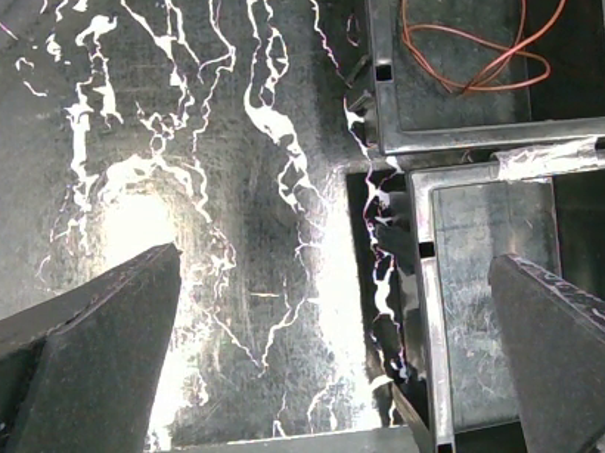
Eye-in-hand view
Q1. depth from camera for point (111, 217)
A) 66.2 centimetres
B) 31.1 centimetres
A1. B) 31.1 centimetres

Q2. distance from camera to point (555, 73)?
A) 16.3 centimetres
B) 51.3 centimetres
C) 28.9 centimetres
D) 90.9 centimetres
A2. C) 28.9 centimetres

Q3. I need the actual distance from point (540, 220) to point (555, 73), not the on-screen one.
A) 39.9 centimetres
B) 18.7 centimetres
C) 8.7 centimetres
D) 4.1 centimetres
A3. C) 8.7 centimetres

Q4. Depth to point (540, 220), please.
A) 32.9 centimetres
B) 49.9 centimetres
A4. A) 32.9 centimetres

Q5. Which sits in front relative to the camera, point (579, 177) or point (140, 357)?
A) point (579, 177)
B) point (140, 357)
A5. B) point (140, 357)

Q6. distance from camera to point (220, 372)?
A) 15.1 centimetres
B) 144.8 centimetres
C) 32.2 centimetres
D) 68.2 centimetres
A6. C) 32.2 centimetres

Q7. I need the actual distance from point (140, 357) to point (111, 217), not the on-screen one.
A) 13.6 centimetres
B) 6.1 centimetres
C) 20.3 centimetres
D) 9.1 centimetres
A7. C) 20.3 centimetres

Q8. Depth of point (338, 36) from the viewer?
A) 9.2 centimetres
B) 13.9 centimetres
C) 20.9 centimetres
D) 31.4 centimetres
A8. D) 31.4 centimetres

